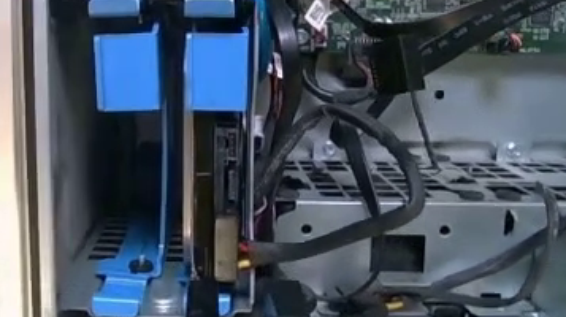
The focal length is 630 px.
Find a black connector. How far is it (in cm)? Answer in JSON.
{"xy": [397, 62], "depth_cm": 15.2}
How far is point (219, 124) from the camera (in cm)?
21.8
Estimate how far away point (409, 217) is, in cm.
18.4
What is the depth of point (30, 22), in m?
0.20
